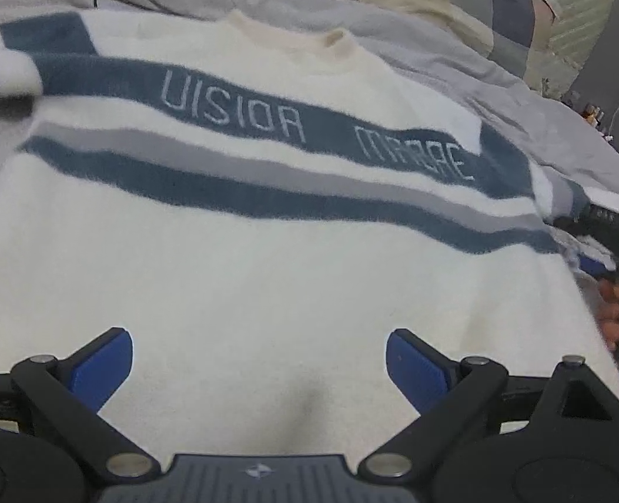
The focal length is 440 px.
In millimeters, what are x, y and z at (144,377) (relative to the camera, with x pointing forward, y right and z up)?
(186, -74, -59)

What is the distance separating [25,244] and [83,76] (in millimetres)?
169

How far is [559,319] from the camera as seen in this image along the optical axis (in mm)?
328

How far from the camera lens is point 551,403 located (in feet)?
0.255

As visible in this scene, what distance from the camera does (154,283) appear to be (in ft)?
0.716

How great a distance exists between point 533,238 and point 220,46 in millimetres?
394

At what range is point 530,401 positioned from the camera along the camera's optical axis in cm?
9.1

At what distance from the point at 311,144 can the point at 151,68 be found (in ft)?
0.508

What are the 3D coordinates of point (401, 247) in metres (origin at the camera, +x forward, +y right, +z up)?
(0.317, 0.068, 0.003)

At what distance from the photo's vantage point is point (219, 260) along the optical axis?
0.246 meters

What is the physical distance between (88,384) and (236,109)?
309mm

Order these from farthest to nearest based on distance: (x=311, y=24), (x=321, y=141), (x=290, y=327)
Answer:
(x=311, y=24) → (x=321, y=141) → (x=290, y=327)

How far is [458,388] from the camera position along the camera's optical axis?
0.088 metres

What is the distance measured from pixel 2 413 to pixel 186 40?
45.6cm

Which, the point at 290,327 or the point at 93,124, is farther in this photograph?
the point at 93,124

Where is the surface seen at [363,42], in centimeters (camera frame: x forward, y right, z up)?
(65.6, 9.5, 33.8)

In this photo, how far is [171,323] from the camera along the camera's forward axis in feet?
0.686

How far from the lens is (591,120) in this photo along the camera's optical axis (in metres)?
1.389

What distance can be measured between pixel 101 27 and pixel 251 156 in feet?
0.771

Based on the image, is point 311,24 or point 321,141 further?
point 311,24

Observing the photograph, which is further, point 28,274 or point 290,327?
point 290,327

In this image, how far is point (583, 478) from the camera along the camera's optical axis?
52 mm

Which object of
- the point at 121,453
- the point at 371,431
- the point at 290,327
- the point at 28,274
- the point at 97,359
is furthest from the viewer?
the point at 290,327
